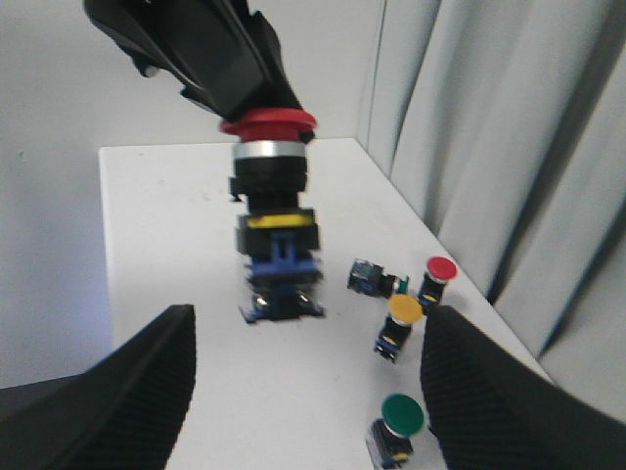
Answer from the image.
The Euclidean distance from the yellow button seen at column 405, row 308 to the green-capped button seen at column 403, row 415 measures 5.0 in.
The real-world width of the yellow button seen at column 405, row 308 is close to 1.5 in.
